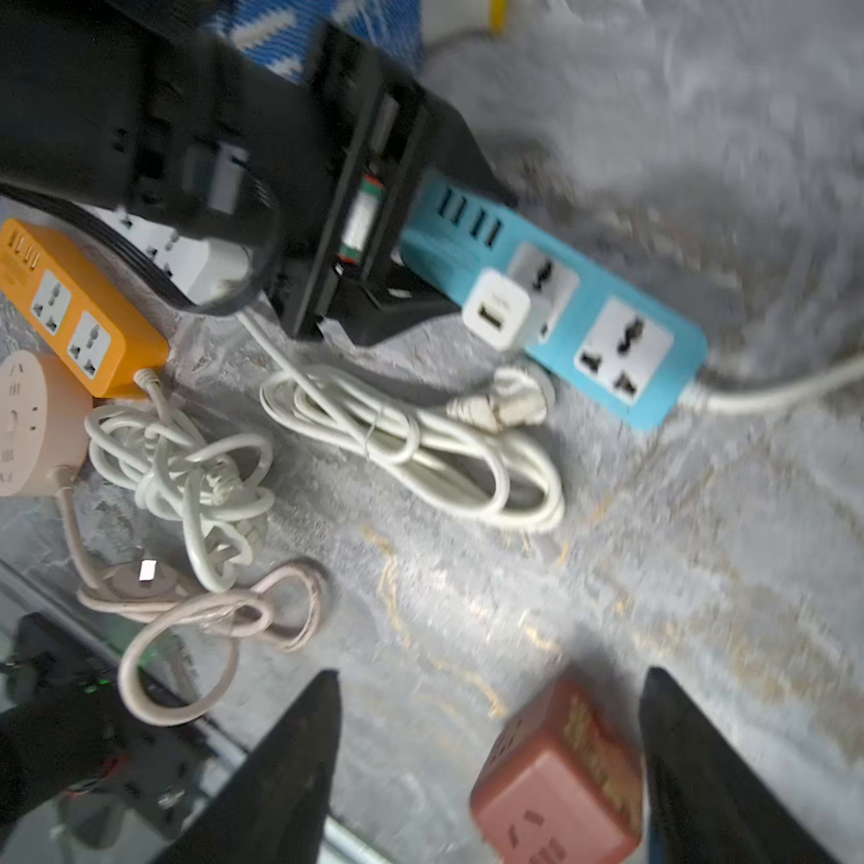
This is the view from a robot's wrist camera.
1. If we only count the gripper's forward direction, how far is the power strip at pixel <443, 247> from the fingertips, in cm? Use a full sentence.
The fingertips would draw even with the power strip at pixel <443, 247> after a forward move of 19.1cm.
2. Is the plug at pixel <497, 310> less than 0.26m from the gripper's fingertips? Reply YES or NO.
YES
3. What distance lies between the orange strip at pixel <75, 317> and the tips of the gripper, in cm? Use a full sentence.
From the end effector fingertips to the orange strip at pixel <75, 317> it is 39.0cm.
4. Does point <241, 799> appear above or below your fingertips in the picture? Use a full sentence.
In the picture, point <241, 799> is below the fingertips.
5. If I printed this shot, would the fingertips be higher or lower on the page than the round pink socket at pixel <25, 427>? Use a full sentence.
In the shot, the fingertips appear lower than the round pink socket at pixel <25, 427>.
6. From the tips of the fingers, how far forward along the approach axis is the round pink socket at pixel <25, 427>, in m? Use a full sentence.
Looking down the gripper's axis, the fingertips are behind the round pink socket at pixel <25, 427> by 0.233m.
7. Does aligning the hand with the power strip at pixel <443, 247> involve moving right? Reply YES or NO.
NO
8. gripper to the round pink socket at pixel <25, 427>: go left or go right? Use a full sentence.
Measured against the claw, the round pink socket at pixel <25, 427> lies left.
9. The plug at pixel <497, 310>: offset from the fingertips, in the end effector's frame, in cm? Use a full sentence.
The TCP reaches the plug at pixel <497, 310> after a tool-frame translation of 0.2cm to the left, 3.6cm up and 14.2cm forward.
